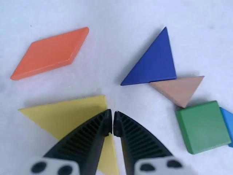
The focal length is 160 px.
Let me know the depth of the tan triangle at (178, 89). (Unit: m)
0.148
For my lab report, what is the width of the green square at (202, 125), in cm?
3.8
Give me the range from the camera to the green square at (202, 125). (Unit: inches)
5.7
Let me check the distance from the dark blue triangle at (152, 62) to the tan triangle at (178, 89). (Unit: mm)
34
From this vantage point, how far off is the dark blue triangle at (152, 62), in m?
0.148
